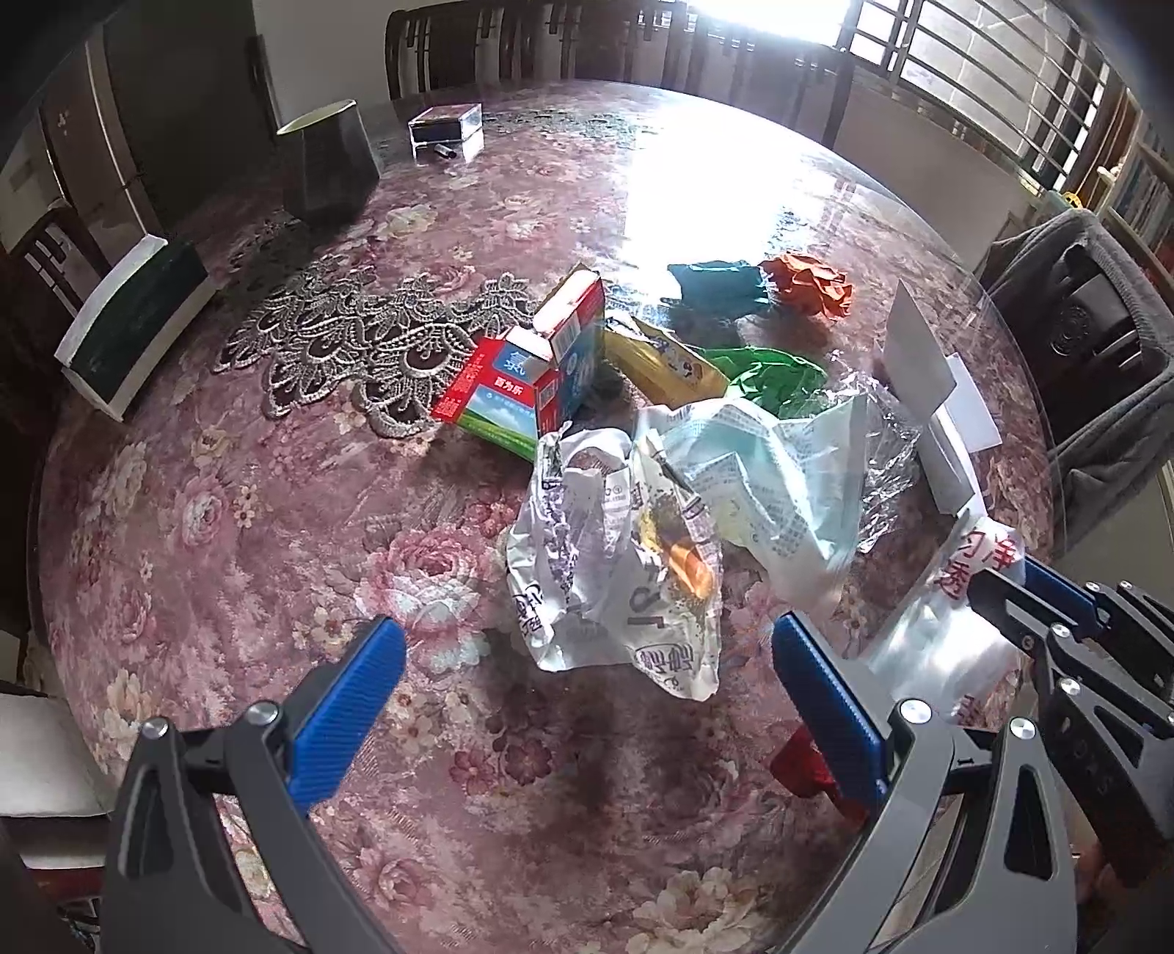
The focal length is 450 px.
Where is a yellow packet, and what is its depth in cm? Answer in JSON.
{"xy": [666, 369], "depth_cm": 21.3}
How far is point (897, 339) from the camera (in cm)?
22.0
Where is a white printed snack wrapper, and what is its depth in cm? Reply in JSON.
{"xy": [613, 551], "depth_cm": 15.5}
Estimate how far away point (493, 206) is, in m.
0.33
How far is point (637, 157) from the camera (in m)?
0.39
